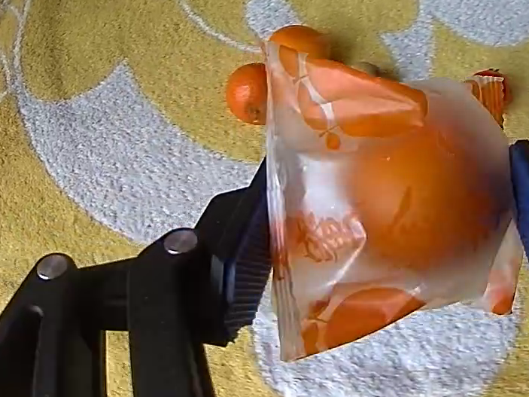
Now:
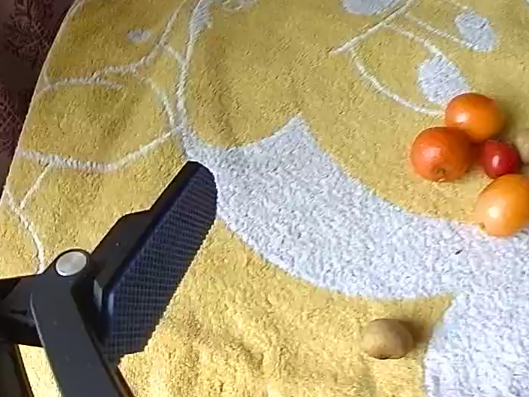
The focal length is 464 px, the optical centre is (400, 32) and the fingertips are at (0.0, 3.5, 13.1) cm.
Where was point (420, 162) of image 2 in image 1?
[234, 102]
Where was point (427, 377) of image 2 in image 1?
[257, 343]
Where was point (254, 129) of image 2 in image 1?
[82, 80]
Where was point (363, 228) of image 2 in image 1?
[182, 179]
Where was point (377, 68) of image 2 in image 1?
[203, 7]
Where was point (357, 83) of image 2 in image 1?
[183, 24]
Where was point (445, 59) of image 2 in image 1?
out of view
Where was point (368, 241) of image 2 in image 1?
[188, 192]
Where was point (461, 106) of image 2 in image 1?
[281, 39]
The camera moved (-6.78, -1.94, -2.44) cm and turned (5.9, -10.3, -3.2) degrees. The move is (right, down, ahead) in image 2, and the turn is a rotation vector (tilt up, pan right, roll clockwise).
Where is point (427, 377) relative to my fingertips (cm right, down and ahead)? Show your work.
Same point in image 1: (257, 343)
Lens distortion: too large to triangulate
Depth ≈ 21.8 cm
Right of the camera ≈ 1.6 cm
Down from the camera ≈ 20.3 cm
Offset = (right, down, depth) - fingertips = (1.6, 20.3, 21.8) - (0.0, 3.5, 13.1) = (1.6, 16.8, 8.7) cm
If I closed now, would that point be between the fingertips? no
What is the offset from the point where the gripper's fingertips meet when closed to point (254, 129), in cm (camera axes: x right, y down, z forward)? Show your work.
Same point in image 1: (82, 80)
Lens distortion: too large to triangulate
Depth ≈ 32.7 cm
Right of the camera ≈ -10.8 cm
Down from the camera ≈ 7.2 cm
Offset = (right, down, depth) - fingertips = (-10.8, 7.2, 32.7) - (0.0, 3.5, 13.1) = (-10.8, 3.7, 19.6) cm
If I closed now, would that point be between the fingertips? no
